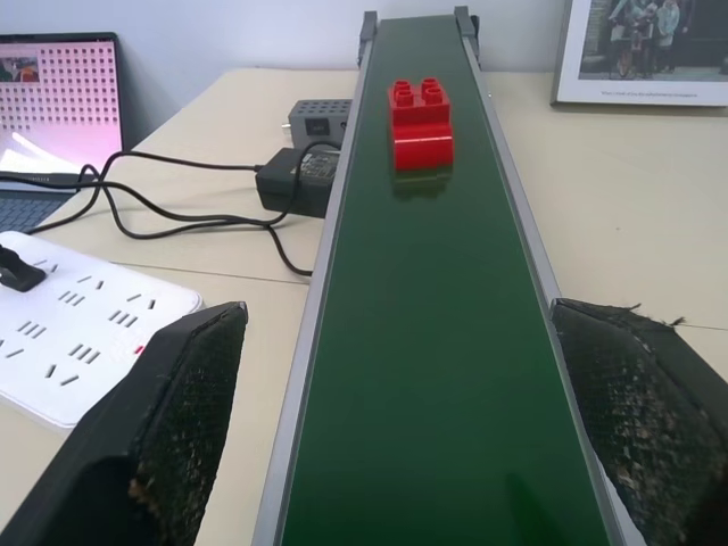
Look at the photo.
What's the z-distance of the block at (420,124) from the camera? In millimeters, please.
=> 259 millimeters
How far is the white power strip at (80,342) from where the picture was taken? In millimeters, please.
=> 243 millimeters
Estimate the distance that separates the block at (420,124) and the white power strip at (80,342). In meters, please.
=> 0.226 meters
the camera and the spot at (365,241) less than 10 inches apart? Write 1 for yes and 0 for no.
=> 1
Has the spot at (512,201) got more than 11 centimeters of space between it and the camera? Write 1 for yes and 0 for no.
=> 1
